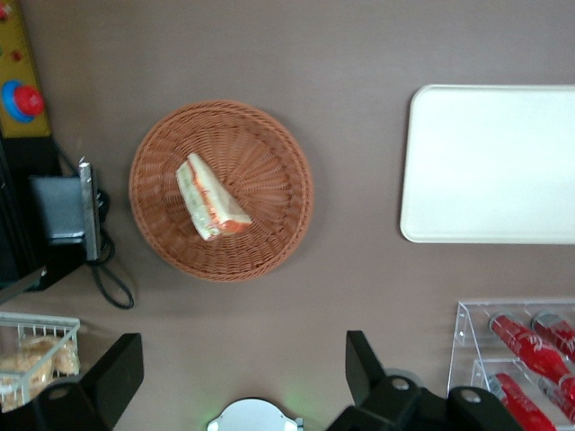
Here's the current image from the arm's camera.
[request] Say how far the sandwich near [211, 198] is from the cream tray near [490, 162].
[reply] Approximately 470 millimetres
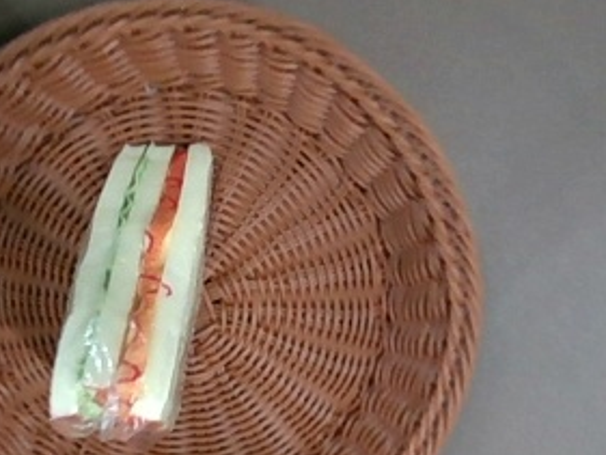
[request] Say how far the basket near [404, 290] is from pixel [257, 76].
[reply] Approximately 128 millimetres
